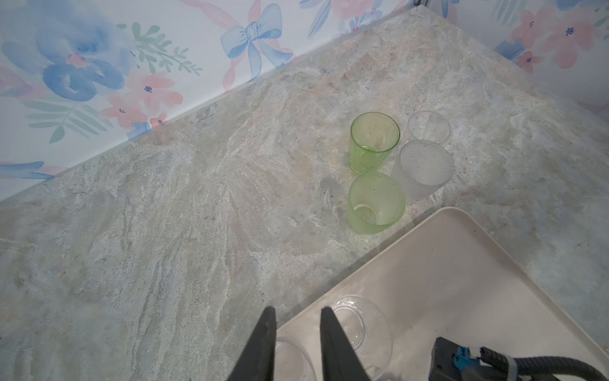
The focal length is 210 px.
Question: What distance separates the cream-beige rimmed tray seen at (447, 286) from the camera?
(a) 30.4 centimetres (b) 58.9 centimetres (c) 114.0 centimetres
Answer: (a) 30.4 centimetres

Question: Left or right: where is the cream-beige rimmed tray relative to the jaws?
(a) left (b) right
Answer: (b) right

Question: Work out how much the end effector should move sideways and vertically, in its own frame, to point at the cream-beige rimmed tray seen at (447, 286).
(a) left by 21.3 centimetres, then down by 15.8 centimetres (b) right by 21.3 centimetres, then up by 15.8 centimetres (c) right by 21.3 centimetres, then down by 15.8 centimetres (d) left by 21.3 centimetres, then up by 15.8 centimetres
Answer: (c) right by 21.3 centimetres, then down by 15.8 centimetres

